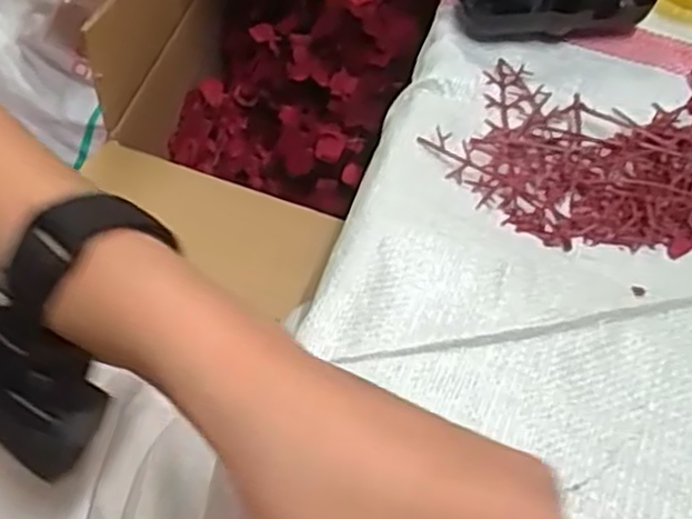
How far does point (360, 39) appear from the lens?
2.534ft

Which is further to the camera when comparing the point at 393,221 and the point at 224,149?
the point at 224,149

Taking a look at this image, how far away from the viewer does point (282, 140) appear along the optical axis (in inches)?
31.03

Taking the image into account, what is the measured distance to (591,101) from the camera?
1.476 ft

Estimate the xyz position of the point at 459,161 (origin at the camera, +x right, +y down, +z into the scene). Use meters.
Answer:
(0.057, -0.050, 0.427)

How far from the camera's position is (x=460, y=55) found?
18.48 inches

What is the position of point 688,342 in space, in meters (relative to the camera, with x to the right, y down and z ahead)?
(0.154, 0.037, 0.392)

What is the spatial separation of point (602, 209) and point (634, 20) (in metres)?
0.134

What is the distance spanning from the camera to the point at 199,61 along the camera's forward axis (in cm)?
84.8

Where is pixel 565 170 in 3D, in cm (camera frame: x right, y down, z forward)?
(11.0, -4.5, 42.9)

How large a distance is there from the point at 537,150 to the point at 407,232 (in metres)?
0.093

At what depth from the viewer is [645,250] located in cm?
41.7

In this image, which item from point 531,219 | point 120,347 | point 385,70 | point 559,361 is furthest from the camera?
point 385,70

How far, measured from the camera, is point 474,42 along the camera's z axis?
1.571 feet

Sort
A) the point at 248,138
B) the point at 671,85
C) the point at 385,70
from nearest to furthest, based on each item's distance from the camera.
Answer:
1. the point at 671,85
2. the point at 385,70
3. the point at 248,138

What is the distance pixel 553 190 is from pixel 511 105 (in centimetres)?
5.9

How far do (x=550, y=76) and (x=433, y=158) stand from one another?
0.306ft

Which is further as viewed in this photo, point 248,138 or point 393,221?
point 248,138

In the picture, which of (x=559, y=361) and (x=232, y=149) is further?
(x=232, y=149)

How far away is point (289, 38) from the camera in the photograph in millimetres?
843

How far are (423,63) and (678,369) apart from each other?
0.677 feet

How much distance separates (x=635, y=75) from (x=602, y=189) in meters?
0.092

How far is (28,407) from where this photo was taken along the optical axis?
25.8 centimetres
